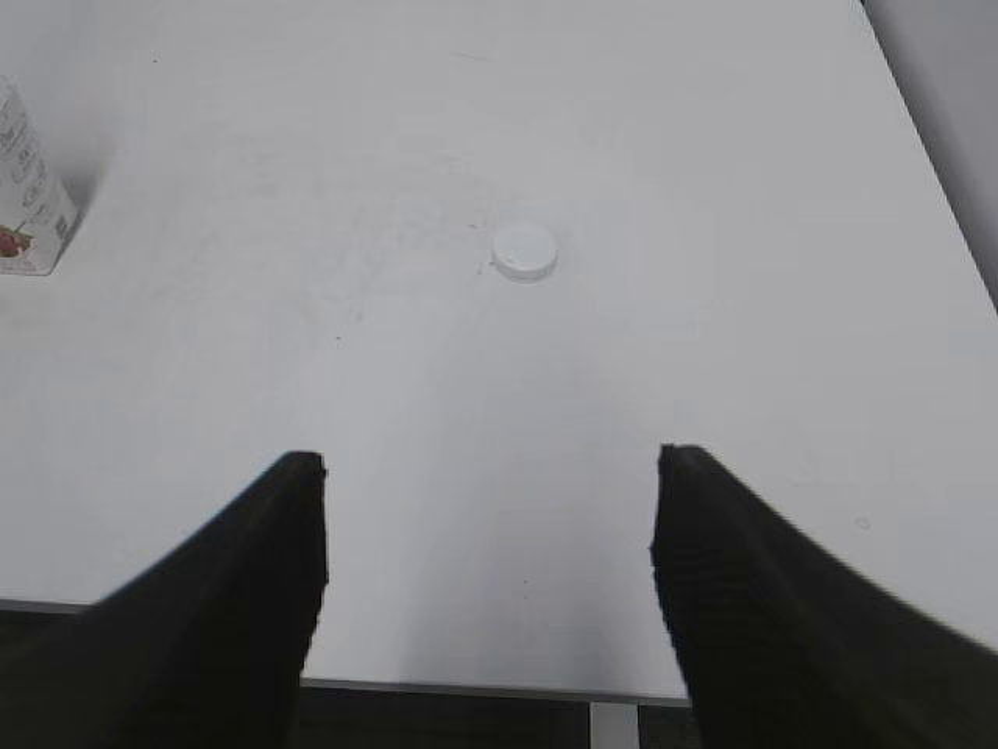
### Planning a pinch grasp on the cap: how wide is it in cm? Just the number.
4.0

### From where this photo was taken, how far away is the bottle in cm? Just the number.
41.3

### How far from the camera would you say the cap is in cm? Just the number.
46.8

